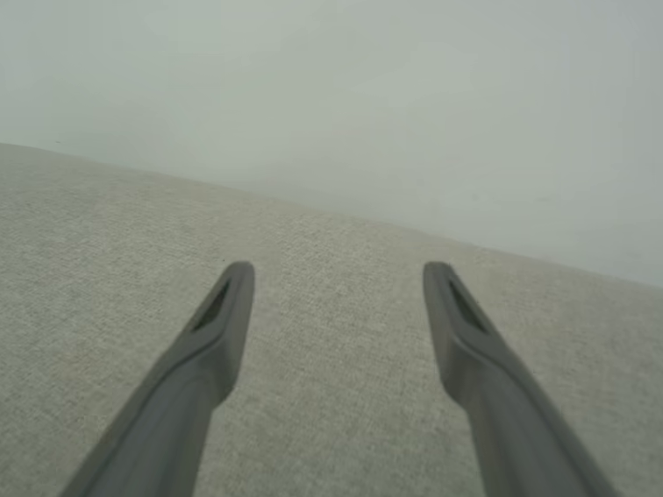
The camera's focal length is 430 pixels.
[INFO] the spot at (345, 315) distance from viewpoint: 0.204 metres
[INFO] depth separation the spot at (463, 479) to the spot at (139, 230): 0.144 metres
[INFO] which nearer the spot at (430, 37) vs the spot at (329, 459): the spot at (329, 459)
